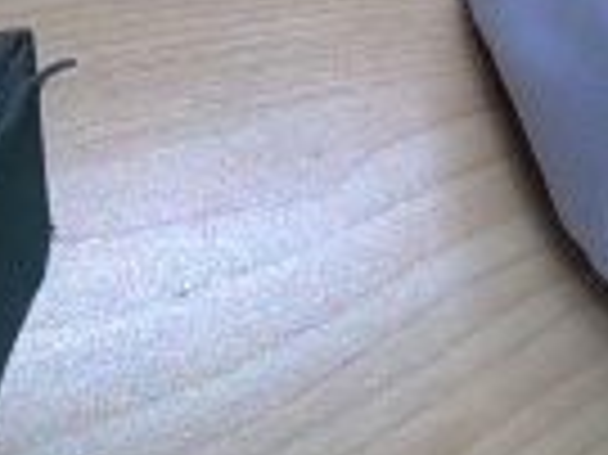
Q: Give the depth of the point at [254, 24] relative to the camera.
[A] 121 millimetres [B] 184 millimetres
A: [B] 184 millimetres
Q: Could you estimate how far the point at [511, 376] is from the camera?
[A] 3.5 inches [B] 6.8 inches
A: [B] 6.8 inches
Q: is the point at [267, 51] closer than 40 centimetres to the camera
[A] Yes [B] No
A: [A] Yes
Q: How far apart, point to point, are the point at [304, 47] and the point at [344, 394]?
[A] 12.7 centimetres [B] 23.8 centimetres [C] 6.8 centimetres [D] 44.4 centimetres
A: [C] 6.8 centimetres
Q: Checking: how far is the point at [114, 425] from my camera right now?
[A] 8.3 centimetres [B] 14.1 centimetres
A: [B] 14.1 centimetres
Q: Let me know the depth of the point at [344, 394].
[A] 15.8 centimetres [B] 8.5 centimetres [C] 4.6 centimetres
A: [A] 15.8 centimetres
